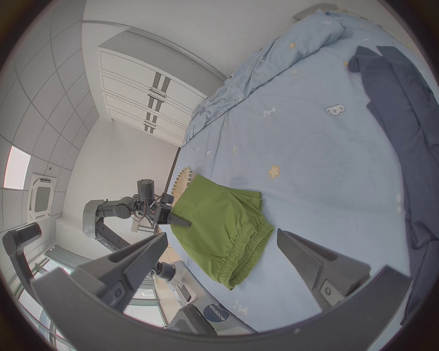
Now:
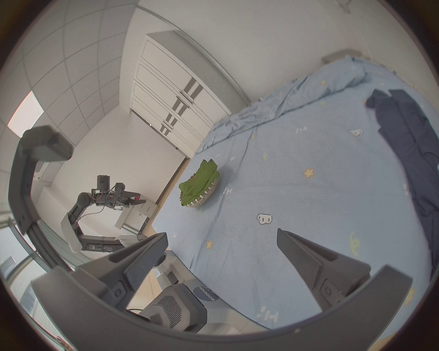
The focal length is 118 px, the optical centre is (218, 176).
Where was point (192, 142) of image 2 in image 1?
[178, 133]
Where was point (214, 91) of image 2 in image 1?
[182, 78]
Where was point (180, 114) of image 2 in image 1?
[157, 110]
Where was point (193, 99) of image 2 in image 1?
[165, 93]
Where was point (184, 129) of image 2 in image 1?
[166, 123]
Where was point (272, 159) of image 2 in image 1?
[241, 154]
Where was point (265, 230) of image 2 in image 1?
hidden
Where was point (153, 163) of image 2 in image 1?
[149, 162]
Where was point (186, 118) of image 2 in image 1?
[164, 113]
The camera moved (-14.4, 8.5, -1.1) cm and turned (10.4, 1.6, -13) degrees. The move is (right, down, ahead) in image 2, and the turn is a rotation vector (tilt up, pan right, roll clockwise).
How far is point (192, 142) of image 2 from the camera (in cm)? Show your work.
Same point in image 1: (178, 133)
Lens distortion: small
Without the rotation = (178, 133) rotated by (-10.4, -1.6, 13) degrees = (184, 148)
Parallax in x = 184 - 192 = -8 px, too small to triangulate
Depth: about 220.1 cm
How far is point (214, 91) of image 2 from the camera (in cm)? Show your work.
Same point in image 1: (182, 78)
Lens distortion: too large to triangulate
Depth: about 122.7 cm
